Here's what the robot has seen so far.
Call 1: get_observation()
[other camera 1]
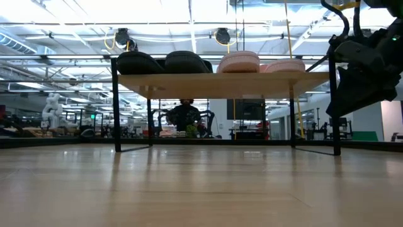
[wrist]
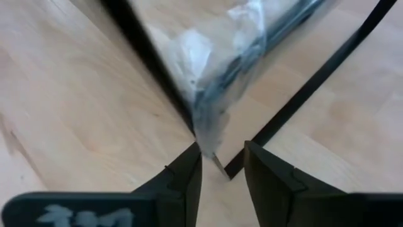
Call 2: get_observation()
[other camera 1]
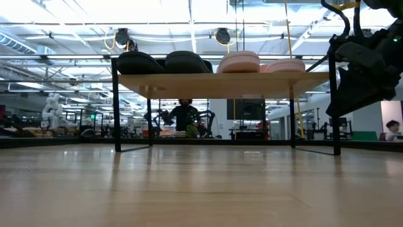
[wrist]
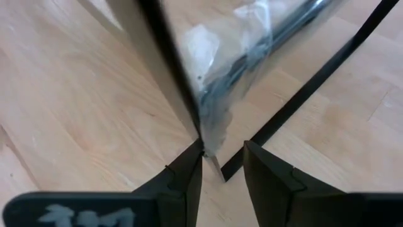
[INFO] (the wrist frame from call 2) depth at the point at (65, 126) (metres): 0.214
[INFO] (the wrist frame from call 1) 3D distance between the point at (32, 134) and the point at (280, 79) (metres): 0.274
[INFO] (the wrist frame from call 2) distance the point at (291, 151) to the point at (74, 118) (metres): 0.220
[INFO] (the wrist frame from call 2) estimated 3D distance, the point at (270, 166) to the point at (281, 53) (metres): 0.161
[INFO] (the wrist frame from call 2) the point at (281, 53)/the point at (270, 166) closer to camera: point at (270, 166)
